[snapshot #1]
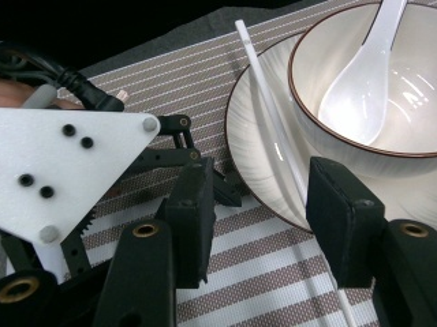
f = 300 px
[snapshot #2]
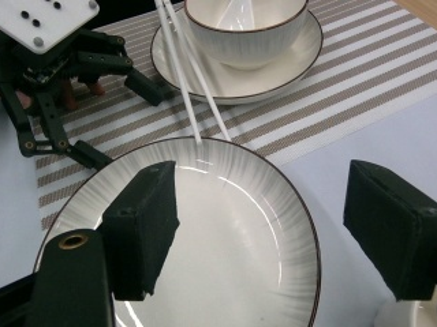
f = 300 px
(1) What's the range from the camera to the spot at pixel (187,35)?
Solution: Maybe 14 inches.
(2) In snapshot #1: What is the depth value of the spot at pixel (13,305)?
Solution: Roughly 2 inches from the viewpoint.
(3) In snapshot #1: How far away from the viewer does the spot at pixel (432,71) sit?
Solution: Approximately 7 inches.
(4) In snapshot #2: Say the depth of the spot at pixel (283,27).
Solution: It's roughly 10 inches from the lens.
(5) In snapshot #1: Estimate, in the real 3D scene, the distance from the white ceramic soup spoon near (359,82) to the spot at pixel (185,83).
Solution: About 6 inches, straight-line.
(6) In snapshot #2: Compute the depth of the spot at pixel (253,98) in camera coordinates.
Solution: Approximately 10 inches.
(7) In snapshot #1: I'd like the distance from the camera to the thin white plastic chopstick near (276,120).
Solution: Its depth is about 8 inches.
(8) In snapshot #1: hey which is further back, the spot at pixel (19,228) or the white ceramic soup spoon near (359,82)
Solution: The white ceramic soup spoon near (359,82) is the farther one.
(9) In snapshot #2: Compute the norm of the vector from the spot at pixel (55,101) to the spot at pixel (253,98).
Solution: 8 inches
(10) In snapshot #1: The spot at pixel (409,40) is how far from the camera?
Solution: The spot at pixel (409,40) sits about 7 inches away.
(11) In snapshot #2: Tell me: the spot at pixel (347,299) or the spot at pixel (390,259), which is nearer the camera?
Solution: That would be the spot at pixel (390,259).
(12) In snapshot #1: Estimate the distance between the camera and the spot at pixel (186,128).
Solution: It's roughly 7 inches from the lens.
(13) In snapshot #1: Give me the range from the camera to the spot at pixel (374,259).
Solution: Roughly 3 inches.
